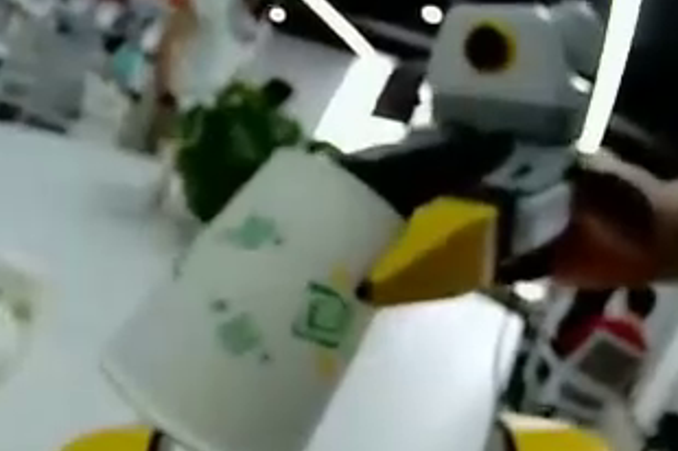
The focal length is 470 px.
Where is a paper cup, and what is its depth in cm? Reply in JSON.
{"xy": [235, 355], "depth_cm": 11.5}
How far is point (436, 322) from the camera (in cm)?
111.9
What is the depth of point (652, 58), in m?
2.809
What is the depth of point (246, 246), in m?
0.125
